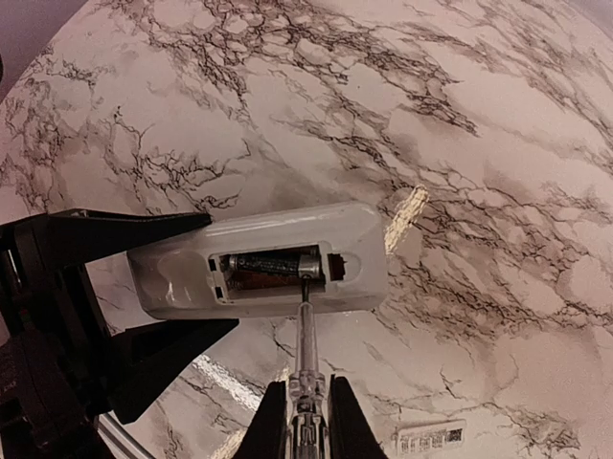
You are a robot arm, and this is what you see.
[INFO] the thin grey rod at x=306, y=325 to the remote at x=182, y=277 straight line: 6.7 cm
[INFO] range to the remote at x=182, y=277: 15.0 cm
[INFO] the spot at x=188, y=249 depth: 14.7 cm
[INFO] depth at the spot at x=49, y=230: 9.9 cm
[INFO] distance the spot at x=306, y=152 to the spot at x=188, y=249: 14.0 cm
